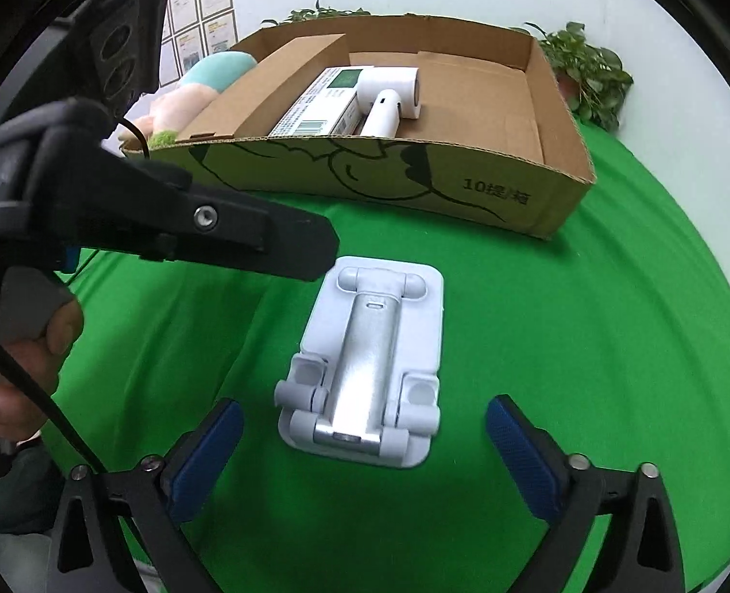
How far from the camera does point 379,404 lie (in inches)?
4.44

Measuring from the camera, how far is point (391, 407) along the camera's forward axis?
11.7cm

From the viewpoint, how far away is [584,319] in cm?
15.1

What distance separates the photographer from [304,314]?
0.524ft

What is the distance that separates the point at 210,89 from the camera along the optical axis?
0.713ft

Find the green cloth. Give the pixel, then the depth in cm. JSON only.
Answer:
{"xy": [581, 340], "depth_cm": 14.3}

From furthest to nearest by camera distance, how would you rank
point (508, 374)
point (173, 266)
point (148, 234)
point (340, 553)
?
point (173, 266) > point (508, 374) > point (340, 553) > point (148, 234)

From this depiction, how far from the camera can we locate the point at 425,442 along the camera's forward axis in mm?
114

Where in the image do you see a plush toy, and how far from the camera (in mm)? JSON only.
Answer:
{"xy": [195, 89], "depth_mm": 208}

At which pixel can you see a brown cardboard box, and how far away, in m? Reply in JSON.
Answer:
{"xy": [277, 79], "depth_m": 0.215}

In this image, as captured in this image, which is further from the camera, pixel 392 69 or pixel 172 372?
pixel 392 69

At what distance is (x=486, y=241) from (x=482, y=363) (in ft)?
0.291

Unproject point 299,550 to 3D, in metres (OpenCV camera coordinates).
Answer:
(-0.030, 0.116, 0.095)

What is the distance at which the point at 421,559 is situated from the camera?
9.1 centimetres

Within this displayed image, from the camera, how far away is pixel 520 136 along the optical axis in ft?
0.752

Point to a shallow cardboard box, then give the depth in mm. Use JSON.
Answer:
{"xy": [509, 190], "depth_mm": 159}

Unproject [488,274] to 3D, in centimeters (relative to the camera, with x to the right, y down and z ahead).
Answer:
(7.6, -1.4, 17.1)

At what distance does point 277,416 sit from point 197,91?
0.306 meters

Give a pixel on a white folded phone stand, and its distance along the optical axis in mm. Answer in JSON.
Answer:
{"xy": [369, 369], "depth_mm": 119}

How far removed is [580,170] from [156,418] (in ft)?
1.027

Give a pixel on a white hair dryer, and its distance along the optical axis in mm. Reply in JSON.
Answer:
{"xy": [388, 98], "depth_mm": 208}

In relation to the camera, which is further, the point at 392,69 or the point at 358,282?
the point at 392,69

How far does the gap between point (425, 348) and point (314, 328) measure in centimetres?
5.3
